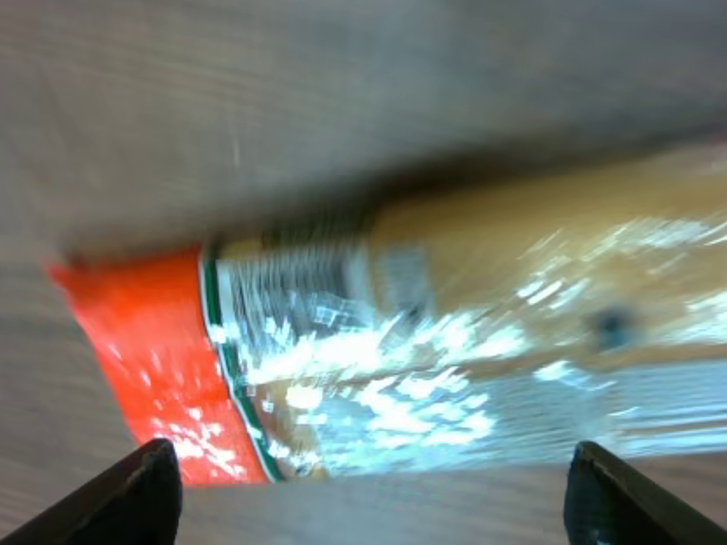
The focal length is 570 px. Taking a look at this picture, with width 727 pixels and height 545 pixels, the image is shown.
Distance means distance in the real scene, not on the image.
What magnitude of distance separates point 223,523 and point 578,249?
19.3 cm

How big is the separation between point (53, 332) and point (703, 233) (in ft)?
0.718

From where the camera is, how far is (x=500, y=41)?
142mm

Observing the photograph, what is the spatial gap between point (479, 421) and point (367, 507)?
0.081m

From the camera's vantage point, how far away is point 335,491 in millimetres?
224

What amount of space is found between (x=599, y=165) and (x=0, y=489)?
0.293 m

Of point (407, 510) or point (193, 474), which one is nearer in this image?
point (193, 474)

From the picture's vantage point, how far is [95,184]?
0.184 m

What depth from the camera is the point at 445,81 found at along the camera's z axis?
0.149m

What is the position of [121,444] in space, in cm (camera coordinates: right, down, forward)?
(-10.0, 7.1, 23.7)

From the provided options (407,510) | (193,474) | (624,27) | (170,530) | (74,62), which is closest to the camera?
(170,530)

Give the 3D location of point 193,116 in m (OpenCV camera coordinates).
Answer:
(-0.050, -0.046, 0.167)

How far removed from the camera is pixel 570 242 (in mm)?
138

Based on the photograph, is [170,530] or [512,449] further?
[512,449]

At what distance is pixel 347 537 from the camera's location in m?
0.234

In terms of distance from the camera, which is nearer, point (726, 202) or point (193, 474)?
point (726, 202)

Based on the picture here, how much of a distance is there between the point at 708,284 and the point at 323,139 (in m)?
0.109

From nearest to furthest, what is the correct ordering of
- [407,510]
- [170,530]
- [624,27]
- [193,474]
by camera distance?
[170,530], [624,27], [193,474], [407,510]

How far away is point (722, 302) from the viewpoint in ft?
0.475

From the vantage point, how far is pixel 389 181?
16.4 cm

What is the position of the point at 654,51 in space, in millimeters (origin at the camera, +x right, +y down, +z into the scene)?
(71, -54, 136)

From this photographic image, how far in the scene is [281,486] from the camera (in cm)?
22.9

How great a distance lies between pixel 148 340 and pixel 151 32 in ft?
0.289
